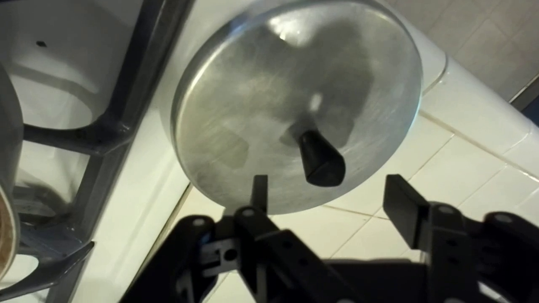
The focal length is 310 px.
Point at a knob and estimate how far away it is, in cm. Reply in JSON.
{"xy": [321, 161], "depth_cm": 16.5}
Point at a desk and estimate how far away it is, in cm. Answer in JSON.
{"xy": [479, 168], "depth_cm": 32.1}
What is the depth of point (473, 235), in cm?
11.3
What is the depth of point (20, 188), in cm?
21.4
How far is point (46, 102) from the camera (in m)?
0.193
